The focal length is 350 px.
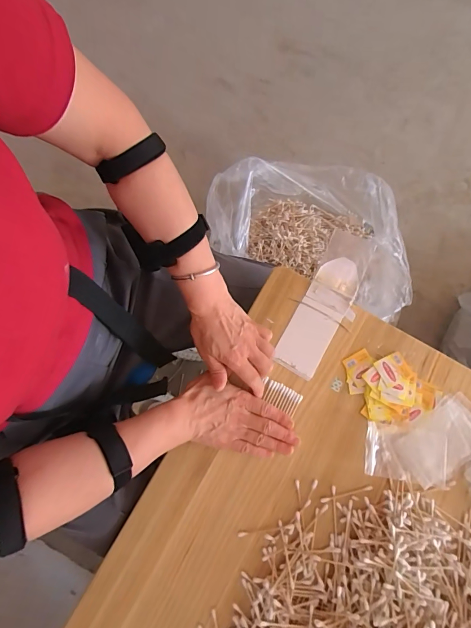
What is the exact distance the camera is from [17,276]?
0.771ft

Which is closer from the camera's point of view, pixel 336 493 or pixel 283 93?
pixel 336 493

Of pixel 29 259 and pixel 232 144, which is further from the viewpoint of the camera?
pixel 232 144

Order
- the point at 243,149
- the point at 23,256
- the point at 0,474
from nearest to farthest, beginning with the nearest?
the point at 23,256, the point at 0,474, the point at 243,149

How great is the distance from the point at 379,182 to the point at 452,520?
713 millimetres

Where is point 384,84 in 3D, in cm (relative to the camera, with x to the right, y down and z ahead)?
(51.1, -79.0, 119.4)

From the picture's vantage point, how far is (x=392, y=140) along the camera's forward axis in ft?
4.032

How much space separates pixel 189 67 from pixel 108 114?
4.031 feet

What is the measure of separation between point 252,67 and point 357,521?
4.717ft

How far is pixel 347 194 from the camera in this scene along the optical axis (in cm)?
93.2

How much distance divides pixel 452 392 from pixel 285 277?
10.67 inches

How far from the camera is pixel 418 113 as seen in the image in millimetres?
1178

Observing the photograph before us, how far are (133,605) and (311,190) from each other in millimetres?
937

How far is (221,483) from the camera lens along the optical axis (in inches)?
18.39

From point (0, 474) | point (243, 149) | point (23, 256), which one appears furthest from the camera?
point (243, 149)

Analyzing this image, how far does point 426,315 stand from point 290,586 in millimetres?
808

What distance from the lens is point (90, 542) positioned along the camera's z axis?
453 mm

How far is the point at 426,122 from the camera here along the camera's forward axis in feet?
3.851

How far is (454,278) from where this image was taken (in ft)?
3.402

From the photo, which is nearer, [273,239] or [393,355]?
[393,355]

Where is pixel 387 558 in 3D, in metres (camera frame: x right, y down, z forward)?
(0.174, 0.281, 0.412)

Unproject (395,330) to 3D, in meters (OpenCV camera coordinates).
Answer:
(0.222, 0.023, 0.492)

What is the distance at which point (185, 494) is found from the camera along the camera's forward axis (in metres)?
0.457
